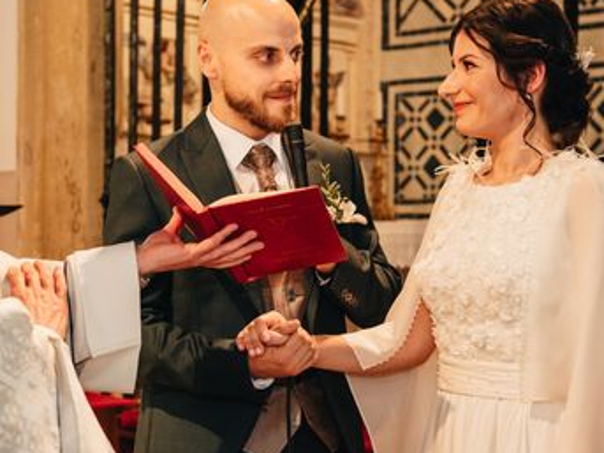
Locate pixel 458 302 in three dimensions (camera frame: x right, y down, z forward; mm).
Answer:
(301, 145, 2247)

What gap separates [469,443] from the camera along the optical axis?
223 centimetres

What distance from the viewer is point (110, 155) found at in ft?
16.2

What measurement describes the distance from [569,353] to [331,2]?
16.3ft

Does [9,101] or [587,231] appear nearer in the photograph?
[587,231]

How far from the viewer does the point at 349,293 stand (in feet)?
8.01

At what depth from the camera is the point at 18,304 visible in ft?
5.98

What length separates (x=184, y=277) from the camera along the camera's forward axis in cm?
245

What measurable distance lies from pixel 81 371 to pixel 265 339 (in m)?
0.35

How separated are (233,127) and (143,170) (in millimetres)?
232

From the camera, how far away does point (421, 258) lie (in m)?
2.41

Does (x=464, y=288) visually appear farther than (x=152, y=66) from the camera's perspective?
No

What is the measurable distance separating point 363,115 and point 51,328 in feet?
16.8

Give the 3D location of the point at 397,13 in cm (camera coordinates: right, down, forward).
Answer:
(56, -126, 695)

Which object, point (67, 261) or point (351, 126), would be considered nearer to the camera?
point (67, 261)

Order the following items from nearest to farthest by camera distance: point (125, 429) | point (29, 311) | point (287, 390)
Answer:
1. point (29, 311)
2. point (287, 390)
3. point (125, 429)

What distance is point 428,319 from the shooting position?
96.4 inches

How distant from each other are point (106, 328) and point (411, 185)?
4.88 m

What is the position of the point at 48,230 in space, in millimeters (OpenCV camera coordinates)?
(-1081, 15, 5004)

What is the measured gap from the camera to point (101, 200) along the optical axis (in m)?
4.76

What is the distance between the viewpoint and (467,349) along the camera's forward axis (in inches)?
88.7

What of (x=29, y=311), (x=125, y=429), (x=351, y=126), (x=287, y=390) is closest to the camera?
(x=29, y=311)

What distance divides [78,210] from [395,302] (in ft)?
9.07
